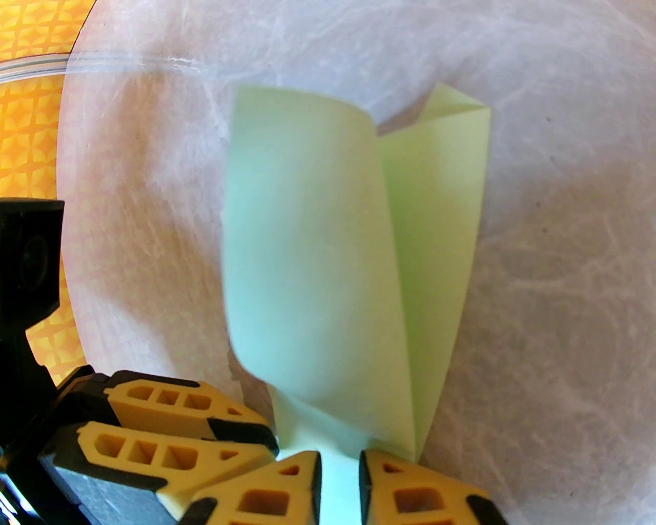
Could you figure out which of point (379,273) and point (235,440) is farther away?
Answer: Point (235,440)
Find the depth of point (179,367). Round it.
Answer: 16 cm
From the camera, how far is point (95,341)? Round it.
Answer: 33 cm
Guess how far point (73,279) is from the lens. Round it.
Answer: 37 cm
